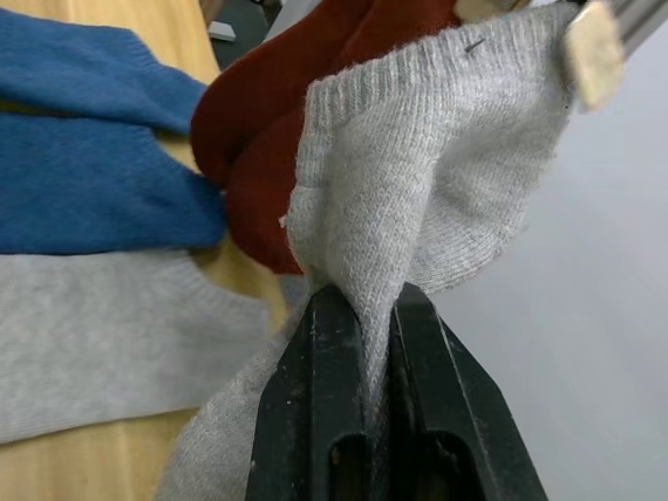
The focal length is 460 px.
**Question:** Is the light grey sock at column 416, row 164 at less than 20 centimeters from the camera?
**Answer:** Yep

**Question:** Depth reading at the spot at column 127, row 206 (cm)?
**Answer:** 22.5 centimeters

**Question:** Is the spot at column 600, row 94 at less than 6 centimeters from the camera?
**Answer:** Nope

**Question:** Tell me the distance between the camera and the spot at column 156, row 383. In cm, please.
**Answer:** 19.1 centimeters

